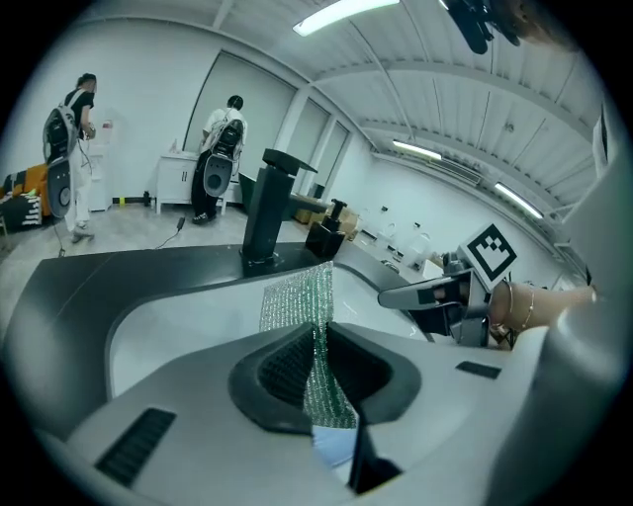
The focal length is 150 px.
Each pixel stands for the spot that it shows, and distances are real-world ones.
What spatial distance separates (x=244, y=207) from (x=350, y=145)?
3112mm

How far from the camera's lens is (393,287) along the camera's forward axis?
1.178 ft

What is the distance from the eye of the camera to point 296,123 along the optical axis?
7.734 ft

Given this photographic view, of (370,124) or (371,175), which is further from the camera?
(371,175)

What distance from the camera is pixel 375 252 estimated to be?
3.353 meters

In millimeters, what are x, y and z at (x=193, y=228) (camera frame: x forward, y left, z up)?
(1434, 1424, 263)

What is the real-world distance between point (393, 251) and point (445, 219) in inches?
64.36

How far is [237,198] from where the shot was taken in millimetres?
2369

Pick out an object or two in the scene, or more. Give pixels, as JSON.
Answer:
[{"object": "ribbed ceiling", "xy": [476, 108]}]

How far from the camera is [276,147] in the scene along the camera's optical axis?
2.462 meters

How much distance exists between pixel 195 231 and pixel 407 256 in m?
4.237

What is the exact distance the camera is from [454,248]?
2920 millimetres

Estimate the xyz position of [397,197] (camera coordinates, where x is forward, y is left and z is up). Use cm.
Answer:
(383.4, -231.1, 155.9)

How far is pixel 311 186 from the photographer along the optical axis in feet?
11.961

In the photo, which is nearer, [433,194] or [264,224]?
[264,224]

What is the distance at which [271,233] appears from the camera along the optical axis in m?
0.231

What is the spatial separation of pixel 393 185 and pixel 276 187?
4724mm

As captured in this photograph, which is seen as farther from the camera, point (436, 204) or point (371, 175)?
point (371, 175)
